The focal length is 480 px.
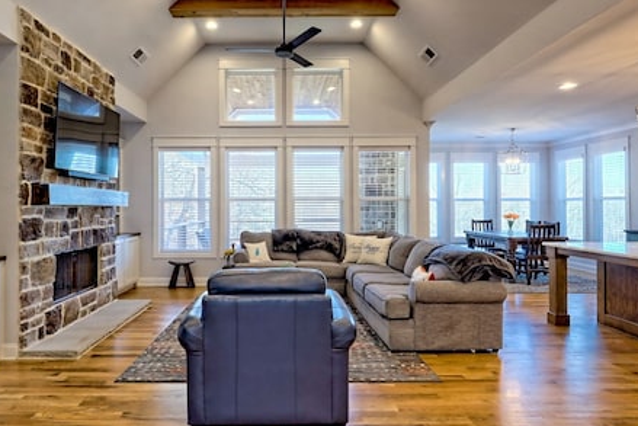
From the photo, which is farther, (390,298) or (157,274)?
(157,274)

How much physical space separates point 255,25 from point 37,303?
15.4 feet

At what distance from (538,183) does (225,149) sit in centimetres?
715

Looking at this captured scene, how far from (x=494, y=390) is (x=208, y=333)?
209 centimetres

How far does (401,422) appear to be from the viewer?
289cm

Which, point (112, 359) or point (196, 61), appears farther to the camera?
point (196, 61)

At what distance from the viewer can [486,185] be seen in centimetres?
1095

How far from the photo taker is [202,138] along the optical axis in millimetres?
7634

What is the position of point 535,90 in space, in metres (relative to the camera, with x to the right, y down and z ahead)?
(2.57, -1.46, 5.88)

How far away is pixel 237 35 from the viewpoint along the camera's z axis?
284 inches

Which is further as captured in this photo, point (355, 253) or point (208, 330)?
point (355, 253)

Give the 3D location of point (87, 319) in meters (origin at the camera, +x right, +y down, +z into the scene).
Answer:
(-2.54, 1.16, 5.10)

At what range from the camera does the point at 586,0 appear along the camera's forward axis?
145 inches

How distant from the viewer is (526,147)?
10.9 m

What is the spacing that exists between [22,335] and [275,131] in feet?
16.0

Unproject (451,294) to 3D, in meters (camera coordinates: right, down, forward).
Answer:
(1.14, 0.71, 4.28)

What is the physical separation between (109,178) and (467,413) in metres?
4.66

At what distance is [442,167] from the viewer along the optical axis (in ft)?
35.7

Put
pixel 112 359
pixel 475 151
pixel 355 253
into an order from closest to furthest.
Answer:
1. pixel 112 359
2. pixel 355 253
3. pixel 475 151

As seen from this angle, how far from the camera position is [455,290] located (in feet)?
14.1

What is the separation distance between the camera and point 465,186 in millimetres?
10927

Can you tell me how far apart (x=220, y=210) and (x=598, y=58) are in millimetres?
5397

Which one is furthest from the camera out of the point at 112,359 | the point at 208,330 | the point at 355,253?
the point at 355,253
